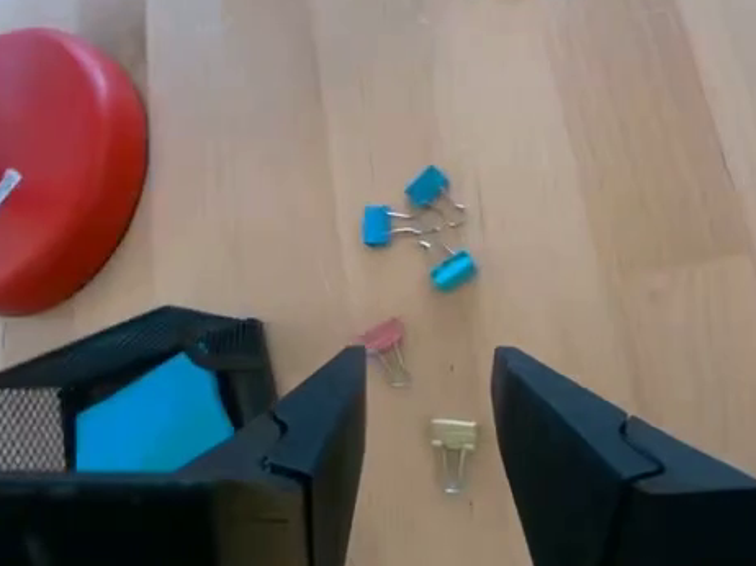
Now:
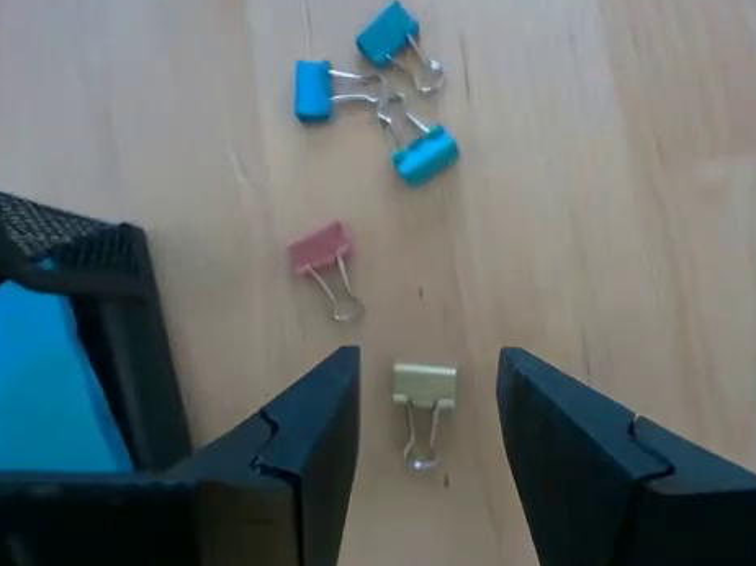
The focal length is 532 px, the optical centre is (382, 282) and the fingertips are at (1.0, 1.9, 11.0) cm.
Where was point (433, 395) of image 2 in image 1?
[459, 440]
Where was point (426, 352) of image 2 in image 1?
[455, 411]
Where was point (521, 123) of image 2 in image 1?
[520, 247]
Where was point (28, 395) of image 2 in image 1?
[188, 434]
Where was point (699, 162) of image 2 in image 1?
[648, 274]
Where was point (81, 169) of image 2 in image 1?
[220, 281]
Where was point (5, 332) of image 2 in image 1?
[174, 390]
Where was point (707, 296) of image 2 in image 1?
[657, 376]
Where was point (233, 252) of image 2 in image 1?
[322, 338]
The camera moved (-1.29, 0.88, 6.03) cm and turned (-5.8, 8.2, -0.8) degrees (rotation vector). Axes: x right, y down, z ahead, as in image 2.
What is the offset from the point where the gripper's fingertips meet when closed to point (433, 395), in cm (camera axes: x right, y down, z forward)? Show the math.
Same point in image 1: (459, 440)
Lens distortion: small
With the camera's turn undone = (459, 440) rotated by (5.8, -8.2, 0.8) degrees = (380, 382)
Disparity in x = 380 - 433 = -53 px
Pixels from centre = 380 - 382 = -2 px
Depth = (focal length * move right - pixels from centre * move ahead) / disparity = (532 * (-1.29) - (-2) * 6.03) / (-53) = (-686.28 - (-12.06)) / (-53) = -674.22 / (-53) = 12.7 cm
Right of the camera = (x - centre x) * depth / focal length = (433 - 382) * 12.7 / 532 = 1.2 cm
Down from the camera = (y - centre y) * depth / focal length = (395 - 282) * 12.7 / 532 = 2.7 cm
Offset = (right, down, depth) - fingertips = (1.2, 2.7, 12.7) - (1.0, 1.9, 11.0) = (0.2, 0.8, 1.7) cm
Between the fingers? maybe
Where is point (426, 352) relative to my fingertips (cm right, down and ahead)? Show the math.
Same point in image 1: (455, 411)
Lens distortion: small
With the camera's turn undone = (455, 411) rotated by (5.8, -8.2, 0.8) degrees = (376, 355)
Disparity in x = 376 - 426 = -50 px
Pixels from centre = 376 - 382 = -6 px
Depth = (focal length * move right - pixels from centre * move ahead) / disparity = (532 * (-1.29) - (-6) * 6.03) / (-50) = (-686.28 - (-36.18)) / (-50) = -650.1 / (-50) = 13.0 cm
Right of the camera = (x - centre x) * depth / focal length = (426 - 382) * 13.0 / 532 = 1.1 cm
Down from the camera = (y - centre y) * depth / focal length = (352 - 282) * 13.0 / 532 = 1.7 cm
Offset = (right, down, depth) - fingertips = (1.1, 1.7, 13.0) - (1.0, 1.9, 11.0) = (0.1, -0.2, 2.0) cm
Between the fingers? no
